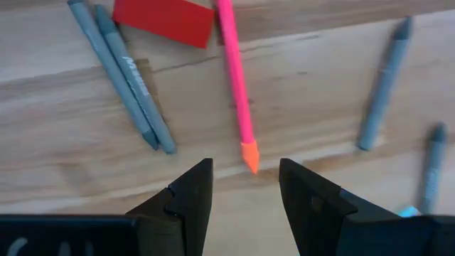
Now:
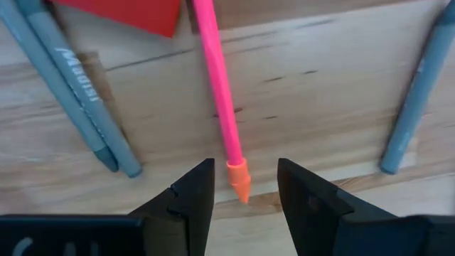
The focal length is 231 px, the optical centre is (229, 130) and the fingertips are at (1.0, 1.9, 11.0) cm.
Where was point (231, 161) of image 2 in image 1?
[244, 140]
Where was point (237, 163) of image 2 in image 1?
[249, 141]
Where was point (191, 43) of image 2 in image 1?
[217, 52]
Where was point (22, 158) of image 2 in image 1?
[86, 139]
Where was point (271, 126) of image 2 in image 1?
[275, 114]
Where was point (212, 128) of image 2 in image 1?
[231, 116]
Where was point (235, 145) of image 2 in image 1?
[248, 128]
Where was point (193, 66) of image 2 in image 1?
[218, 69]
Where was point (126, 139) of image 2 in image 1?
[166, 124]
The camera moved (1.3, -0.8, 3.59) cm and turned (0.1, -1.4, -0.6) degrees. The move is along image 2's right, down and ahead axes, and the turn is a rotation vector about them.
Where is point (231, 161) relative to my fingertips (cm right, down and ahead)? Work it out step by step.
Match in image 1: (244, 140)
Lens distortion: small
With the camera's turn undone = (244, 140) rotated by (-0.1, 1.4, 0.6) degrees = (250, 141)
Shift in y = 141 - 161 = -20 px
Pixels from centre = 141 - 130 = 11 px
Depth = (focal length * move down - pixels from centre * move ahead) / shift = (231 * (-0.8) - 11 * 3.59) / (-20) = (-184.8 - 39.49) / (-20) = -224.29 / (-20) = 11.2 cm
Right of the camera = (x - centre x) * depth / focal length = (231 - 229) * 11.2 / 231 = 0.1 cm
Down from the camera = (y - centre y) * depth / focal length = (161 - 130) * 11.2 / 231 = 1.5 cm
From the fingertips = (right, down, depth) - fingertips = (0.1, 1.5, 11.2) - (1.0, 1.9, 11.0) = (-0.9, -0.4, 0.2) cm
Between the fingers? yes
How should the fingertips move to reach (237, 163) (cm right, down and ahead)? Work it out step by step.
Match in image 1: (249, 141)
Lens distortion: small
With the camera's turn undone = (249, 141) rotated by (-0.1, 1.4, 0.6) degrees = (255, 142)
Shift in y = 142 - 163 = -21 px
Pixels from centre = 142 - 130 = 12 px
Depth = (focal length * move down - pixels from centre * move ahead) / shift = (231 * (-0.8) - 12 * 3.59) / (-21) = (-184.8 - 43.08) / (-21) = -227.88 / (-21) = 10.9 cm
Right of the camera = (x - centre x) * depth / focal length = (237 - 229) * 10.9 / 231 = 0.4 cm
Down from the camera = (y - centre y) * depth / focal length = (163 - 130) * 10.9 / 231 = 1.6 cm
From the fingertips = (right, down, depth) - fingertips = (0.4, 1.6, 10.9) - (1.0, 1.9, 11.0) = (-0.6, -0.3, -0.1) cm
Between the fingers? yes
